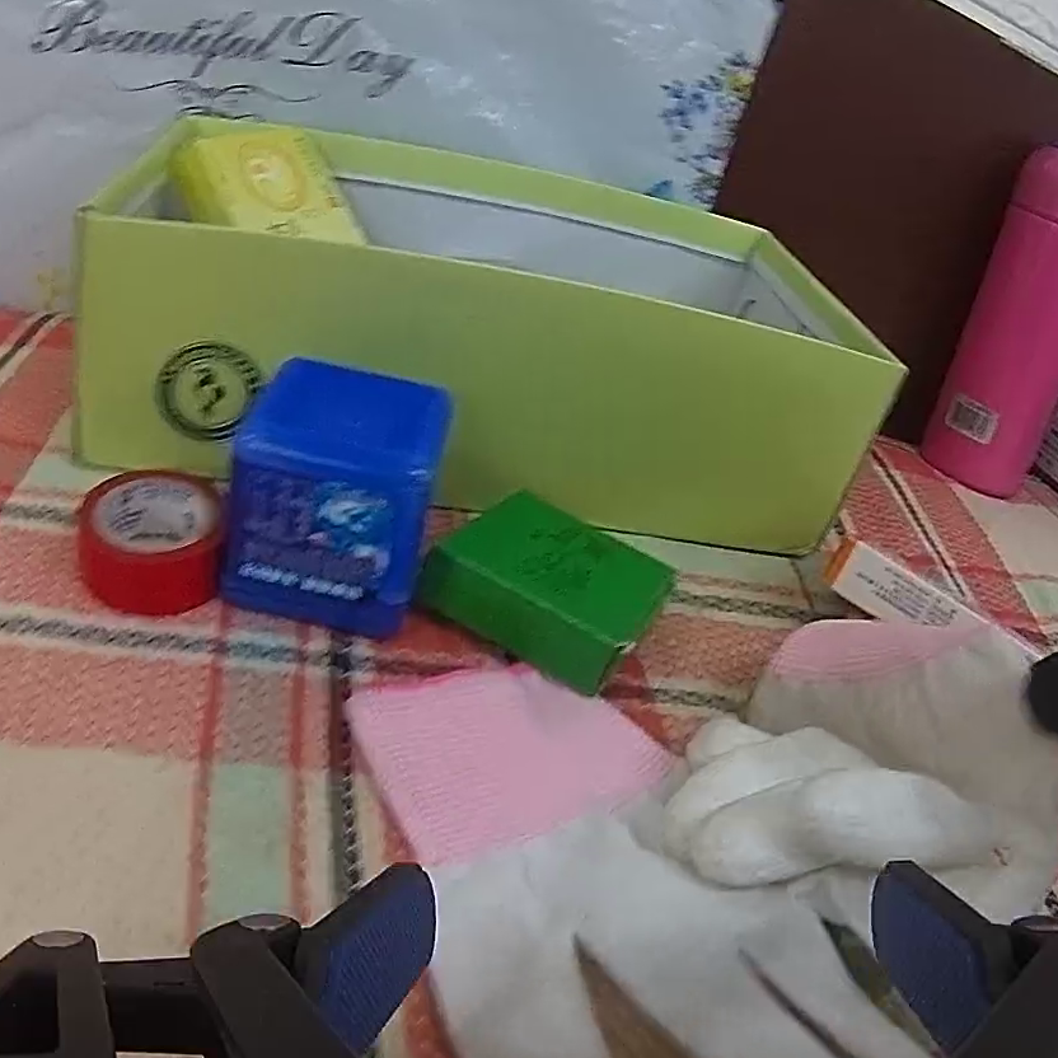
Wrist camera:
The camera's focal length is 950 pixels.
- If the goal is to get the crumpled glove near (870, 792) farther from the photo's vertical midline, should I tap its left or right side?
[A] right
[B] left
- [B]
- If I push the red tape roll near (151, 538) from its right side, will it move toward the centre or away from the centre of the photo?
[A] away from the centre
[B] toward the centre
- [A]
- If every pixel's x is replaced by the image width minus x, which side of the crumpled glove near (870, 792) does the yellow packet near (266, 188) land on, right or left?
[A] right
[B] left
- [A]
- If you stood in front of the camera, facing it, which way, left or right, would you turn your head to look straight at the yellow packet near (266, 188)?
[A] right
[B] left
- [A]
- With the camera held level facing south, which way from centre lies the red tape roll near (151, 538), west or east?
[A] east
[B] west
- [A]
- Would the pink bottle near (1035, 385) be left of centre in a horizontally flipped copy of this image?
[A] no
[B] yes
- [B]
